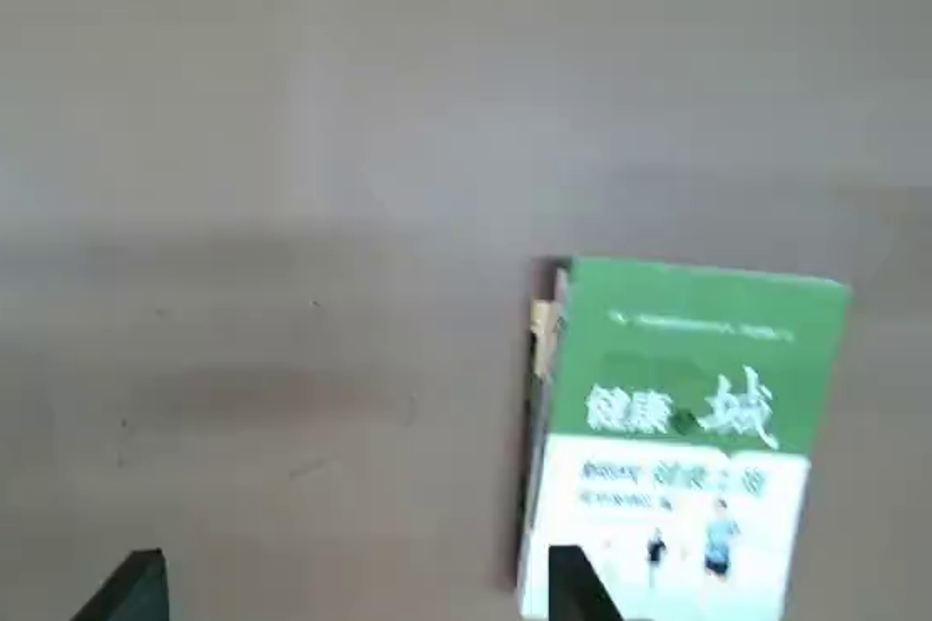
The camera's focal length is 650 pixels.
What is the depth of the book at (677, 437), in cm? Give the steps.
Actual span: about 23.4 cm
Opposite edges: (642, 618), (710, 267)
Span in the image = sqrt((710 - 642)^2 + (618 - 267)^2) = 358 px
Distance from the camera = focal length * actual span / span in the image = 650 * 23.4 / 358 = 42.5 cm
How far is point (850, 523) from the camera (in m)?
0.468
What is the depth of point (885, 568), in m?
0.475
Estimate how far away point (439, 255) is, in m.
0.426
